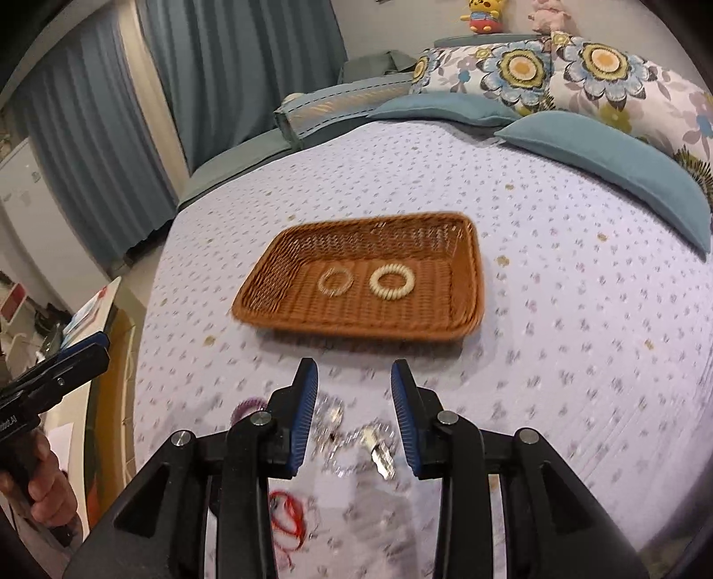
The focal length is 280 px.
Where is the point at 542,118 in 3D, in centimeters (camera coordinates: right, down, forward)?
(50.0, -47.5, 48.5)

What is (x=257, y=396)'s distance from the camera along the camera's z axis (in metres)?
0.29

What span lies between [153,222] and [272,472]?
2545 mm

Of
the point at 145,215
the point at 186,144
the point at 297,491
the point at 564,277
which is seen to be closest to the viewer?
the point at 297,491

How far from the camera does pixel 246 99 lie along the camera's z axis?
1.70 m

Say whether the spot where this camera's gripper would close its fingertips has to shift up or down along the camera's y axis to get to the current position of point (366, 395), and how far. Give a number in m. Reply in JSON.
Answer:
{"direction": "down", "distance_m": 0.064}

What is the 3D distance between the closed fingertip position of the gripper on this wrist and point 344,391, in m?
0.16

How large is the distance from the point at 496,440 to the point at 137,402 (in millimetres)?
470

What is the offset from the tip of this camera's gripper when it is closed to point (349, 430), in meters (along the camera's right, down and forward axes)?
(-0.007, 0.092, 0.111)

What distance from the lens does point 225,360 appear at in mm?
334

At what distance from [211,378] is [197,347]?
7.4 cm

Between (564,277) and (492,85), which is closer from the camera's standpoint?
(564,277)

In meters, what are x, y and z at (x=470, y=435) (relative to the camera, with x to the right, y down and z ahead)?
(0.035, 0.042, 0.069)

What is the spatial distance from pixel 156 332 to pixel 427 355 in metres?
0.47

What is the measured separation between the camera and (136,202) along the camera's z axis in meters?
1.63

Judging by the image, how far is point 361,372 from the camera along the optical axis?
28.6 centimetres

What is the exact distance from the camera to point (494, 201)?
461 mm

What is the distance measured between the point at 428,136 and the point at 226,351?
79.6cm

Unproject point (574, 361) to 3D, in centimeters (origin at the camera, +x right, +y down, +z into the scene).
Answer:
(22.9, 6.8, 21.1)

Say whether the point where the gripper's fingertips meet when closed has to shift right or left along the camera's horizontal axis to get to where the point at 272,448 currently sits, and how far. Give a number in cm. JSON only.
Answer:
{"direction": "left", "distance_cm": 2.5}

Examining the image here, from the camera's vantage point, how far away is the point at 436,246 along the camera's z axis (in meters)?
0.36

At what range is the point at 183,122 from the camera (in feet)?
4.82

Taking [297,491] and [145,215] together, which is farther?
[145,215]

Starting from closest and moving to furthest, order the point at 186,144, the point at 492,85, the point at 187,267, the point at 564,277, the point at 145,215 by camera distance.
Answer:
the point at 564,277
the point at 187,267
the point at 492,85
the point at 186,144
the point at 145,215

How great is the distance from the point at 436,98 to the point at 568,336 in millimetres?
887

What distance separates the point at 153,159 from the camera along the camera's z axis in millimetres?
1508

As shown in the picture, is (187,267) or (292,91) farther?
(292,91)
